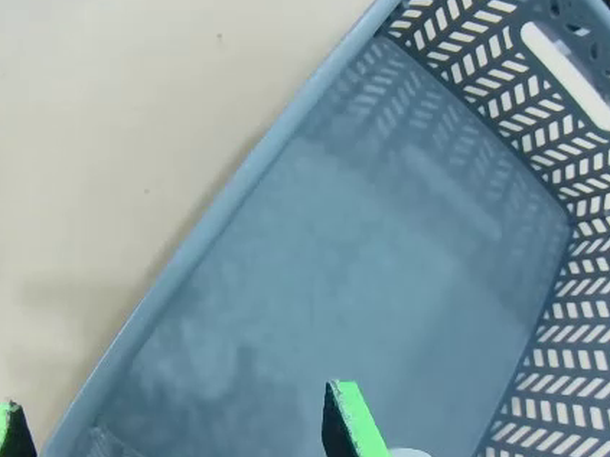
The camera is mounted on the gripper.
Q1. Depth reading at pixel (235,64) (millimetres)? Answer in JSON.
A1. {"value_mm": 282}

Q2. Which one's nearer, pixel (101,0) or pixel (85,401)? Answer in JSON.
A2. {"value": "pixel (85,401)"}

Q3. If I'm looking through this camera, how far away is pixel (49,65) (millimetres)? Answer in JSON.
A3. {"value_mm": 245}

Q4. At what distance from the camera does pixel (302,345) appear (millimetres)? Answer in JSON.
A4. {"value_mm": 264}

